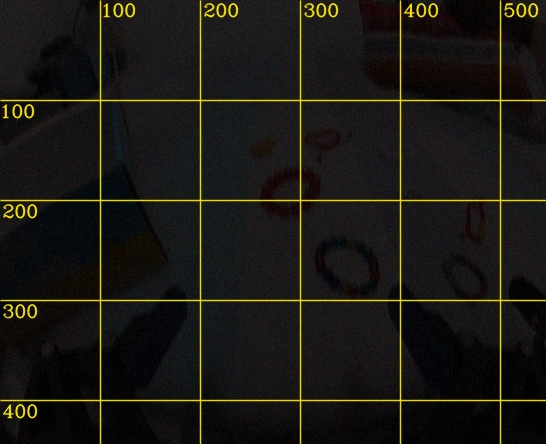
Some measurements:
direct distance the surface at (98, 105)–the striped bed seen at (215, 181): 22 centimetres
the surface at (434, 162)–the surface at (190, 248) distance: 40 centimetres
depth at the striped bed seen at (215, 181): 31 centimetres
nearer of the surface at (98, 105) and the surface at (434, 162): the surface at (98, 105)
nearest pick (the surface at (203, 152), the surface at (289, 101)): the surface at (203, 152)
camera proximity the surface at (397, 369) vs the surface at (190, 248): the surface at (397, 369)
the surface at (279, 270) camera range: 22 centimetres
